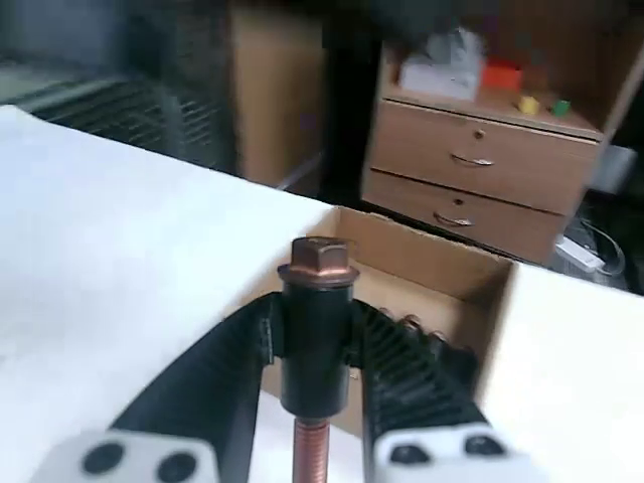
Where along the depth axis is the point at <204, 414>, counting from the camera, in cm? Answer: About 9 centimeters
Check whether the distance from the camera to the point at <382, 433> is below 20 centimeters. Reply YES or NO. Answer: YES
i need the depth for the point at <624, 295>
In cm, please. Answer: About 40 centimeters
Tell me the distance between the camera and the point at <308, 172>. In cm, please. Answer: About 155 centimeters
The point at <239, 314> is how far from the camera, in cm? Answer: About 12 centimeters
